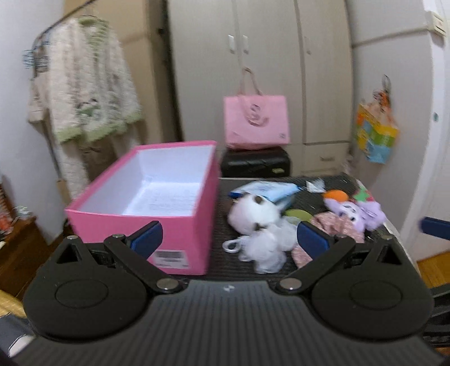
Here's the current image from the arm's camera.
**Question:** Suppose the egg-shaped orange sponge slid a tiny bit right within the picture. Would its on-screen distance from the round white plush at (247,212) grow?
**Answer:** yes

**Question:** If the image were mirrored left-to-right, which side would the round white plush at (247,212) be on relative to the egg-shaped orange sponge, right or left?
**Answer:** right

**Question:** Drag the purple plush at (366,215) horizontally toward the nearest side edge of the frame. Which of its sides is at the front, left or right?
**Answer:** right

